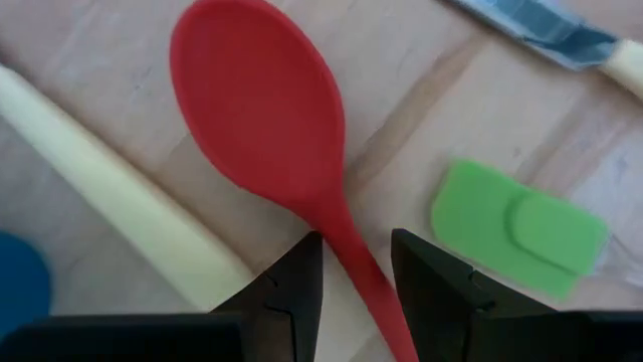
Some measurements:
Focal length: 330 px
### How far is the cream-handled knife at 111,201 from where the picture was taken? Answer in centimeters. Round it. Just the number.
9

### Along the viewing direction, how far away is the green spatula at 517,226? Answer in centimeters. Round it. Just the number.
11

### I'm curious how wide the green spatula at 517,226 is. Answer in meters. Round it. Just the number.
0.03

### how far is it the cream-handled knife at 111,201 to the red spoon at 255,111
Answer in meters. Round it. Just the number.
0.05

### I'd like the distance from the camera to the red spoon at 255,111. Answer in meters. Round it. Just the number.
0.10

